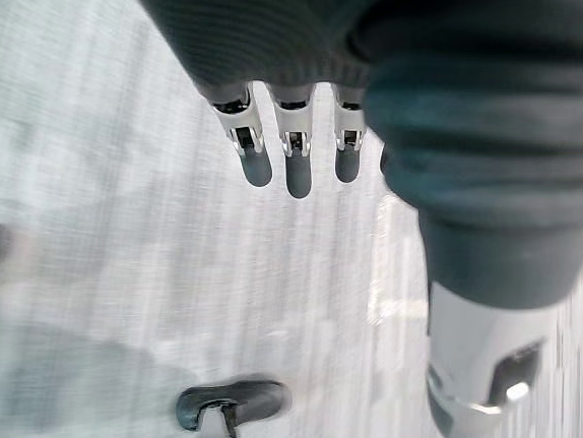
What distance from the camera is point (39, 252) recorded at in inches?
17.50

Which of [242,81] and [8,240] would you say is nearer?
[242,81]

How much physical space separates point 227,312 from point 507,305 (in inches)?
20.09

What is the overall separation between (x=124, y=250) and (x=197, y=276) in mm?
112

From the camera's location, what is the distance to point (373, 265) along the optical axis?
0.649m

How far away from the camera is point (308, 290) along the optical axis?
58.2cm

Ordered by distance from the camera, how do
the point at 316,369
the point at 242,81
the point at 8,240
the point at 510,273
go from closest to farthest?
1. the point at 510,273
2. the point at 242,81
3. the point at 8,240
4. the point at 316,369

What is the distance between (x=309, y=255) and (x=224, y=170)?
219 mm

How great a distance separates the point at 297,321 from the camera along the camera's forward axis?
1.865ft

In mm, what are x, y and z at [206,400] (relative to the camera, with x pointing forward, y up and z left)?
(481, -283, 131)

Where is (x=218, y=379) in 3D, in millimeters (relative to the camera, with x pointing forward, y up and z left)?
(509, -265, 118)

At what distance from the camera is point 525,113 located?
0.042 meters

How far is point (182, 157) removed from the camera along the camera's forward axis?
527 millimetres

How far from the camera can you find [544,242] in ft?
0.162

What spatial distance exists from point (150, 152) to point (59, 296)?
241mm

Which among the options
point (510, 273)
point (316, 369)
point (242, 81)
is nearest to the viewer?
point (510, 273)

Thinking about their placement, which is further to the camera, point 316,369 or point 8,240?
point 316,369

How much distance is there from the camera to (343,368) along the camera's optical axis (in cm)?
59.9

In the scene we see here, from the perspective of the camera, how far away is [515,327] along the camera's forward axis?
0.198ft

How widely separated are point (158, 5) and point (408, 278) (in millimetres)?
724

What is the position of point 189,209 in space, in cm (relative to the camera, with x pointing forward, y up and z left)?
(52.1, 1.5, 16.6)

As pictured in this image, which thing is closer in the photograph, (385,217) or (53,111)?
(53,111)

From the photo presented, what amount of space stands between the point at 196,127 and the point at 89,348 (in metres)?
0.370
